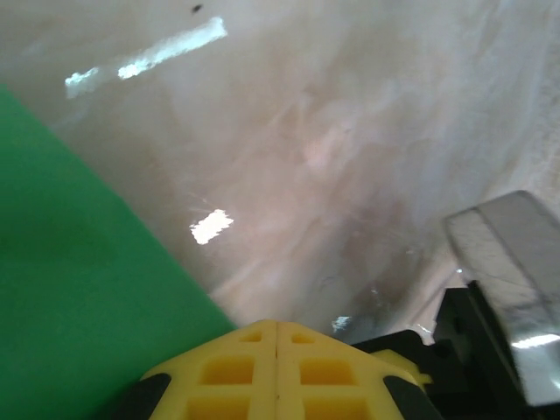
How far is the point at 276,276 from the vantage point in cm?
11.9

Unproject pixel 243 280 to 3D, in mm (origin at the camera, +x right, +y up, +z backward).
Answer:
(-10, -22, -110)

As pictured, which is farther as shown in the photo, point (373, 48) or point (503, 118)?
point (503, 118)

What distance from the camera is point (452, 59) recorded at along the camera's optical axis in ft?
0.475

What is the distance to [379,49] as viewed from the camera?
0.377ft

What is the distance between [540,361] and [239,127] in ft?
0.287

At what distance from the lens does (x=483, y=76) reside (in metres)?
0.167

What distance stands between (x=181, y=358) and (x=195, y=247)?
32mm

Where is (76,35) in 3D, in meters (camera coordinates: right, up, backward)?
(-0.037, 0.033, -0.064)

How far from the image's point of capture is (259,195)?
10.3 cm

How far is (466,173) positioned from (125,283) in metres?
0.185

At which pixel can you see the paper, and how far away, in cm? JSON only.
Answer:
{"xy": [70, 262], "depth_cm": 6.2}

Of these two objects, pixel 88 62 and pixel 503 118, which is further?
pixel 503 118

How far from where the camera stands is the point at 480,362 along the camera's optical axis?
11.5 centimetres

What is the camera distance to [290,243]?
0.389 ft

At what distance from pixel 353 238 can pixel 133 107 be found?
97 millimetres

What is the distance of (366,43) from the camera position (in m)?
0.110
